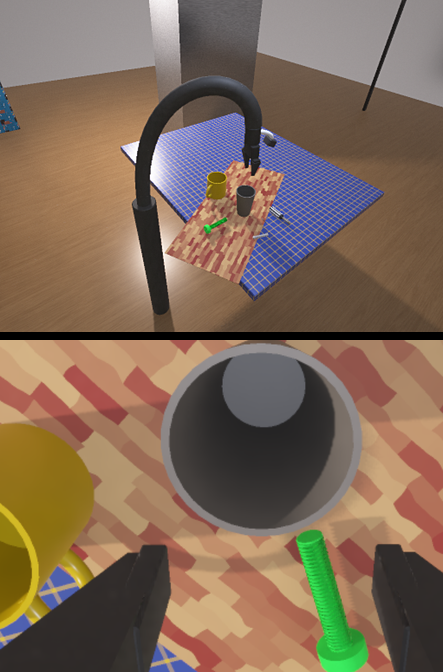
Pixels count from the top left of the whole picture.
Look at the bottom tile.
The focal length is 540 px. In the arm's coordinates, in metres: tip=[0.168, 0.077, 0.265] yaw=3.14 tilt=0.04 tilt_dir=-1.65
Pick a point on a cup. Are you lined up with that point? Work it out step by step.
Cup: at (261, 438)
Spot straight below the gripper: (269, 381)
Error right in the picture ≈ -0.004 m
Error up in the picture ≈ -0.027 m
Picture right, in the arm's axes = (cos(yaw), sin(yaw)) = (cos(3.14), sin(3.14)) = (-1.000, 0.002)
Picture up, in the arm's axes = (-sin(yaw), cos(yaw)) = (-0.002, -1.000)
Move = error right × picture right + error up × picture up = -0.004 × (-1.000, 0.002) + (-0.027) × (-0.002, -1.000) = (0.004, 0.027) m
New position = tip + move = (0.168, 0.077) + (0.004, 0.027) = (0.172, 0.104) m
Length of the move = √(0.004² + 0.027²) = 0.027 m
Lined up (within 0.02 m)? 0.027 ≥ 0.02, so no
